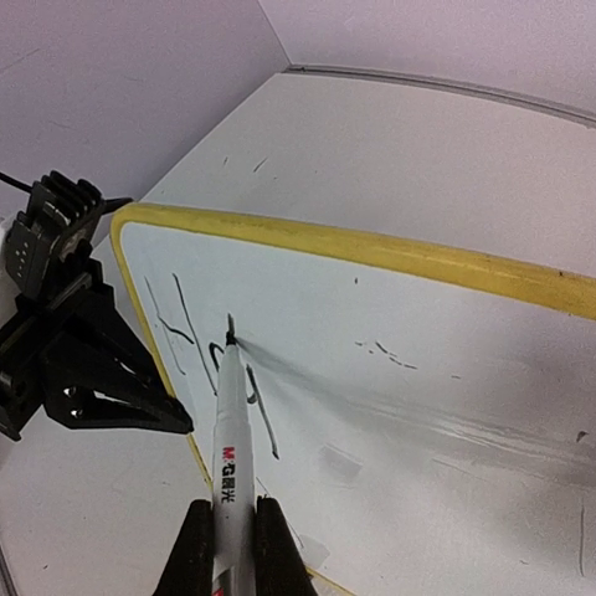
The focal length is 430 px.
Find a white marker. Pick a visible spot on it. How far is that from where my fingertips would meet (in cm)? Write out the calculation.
Where the fingertips would meet: pixel (245, 512), depth ≈ 9.4 cm
White marker: pixel (231, 435), depth ≈ 10.8 cm
Forward = object depth - fingertip depth = 10.8 - 9.4 = 1.4 cm
Right of the fingertips ≈ -0.3 cm
Down from the fingertips ≈ -1.6 cm
Distance = sqrt(forward^2 + right^2 + down^2) = sqrt(1.4^2 + (-0.3)^2 + (-1.6)^2) = 2.1 cm
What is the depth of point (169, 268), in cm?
14.4
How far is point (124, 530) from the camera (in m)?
0.31
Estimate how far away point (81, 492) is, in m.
0.35
